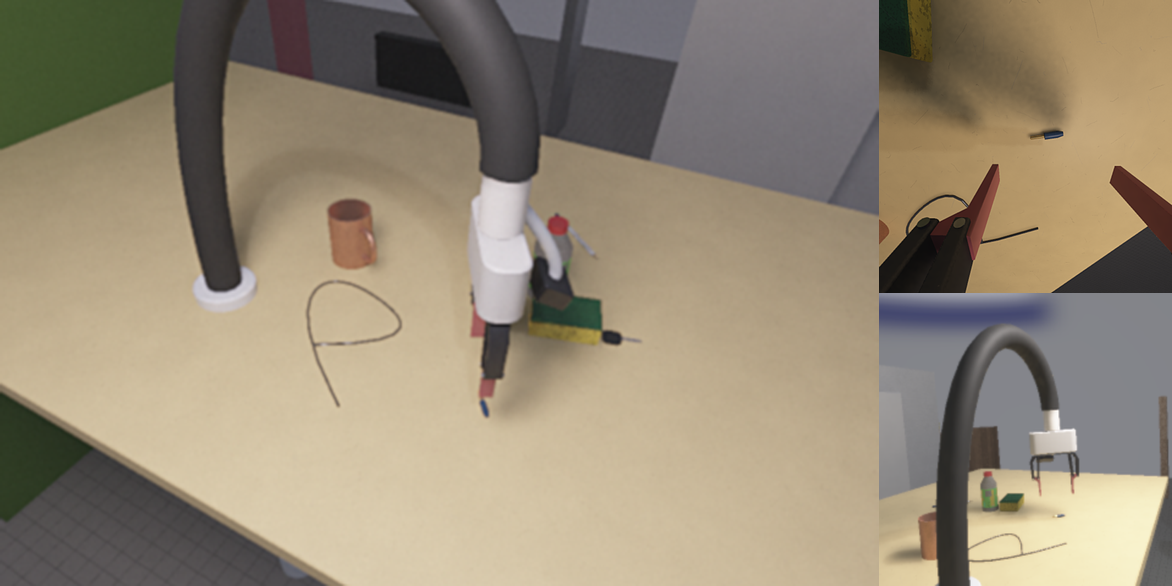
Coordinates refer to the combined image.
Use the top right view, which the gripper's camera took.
Query: whats the distance to the plug near (1049, 135) from the gripper fingers
Result: The gap is 6.6 cm.
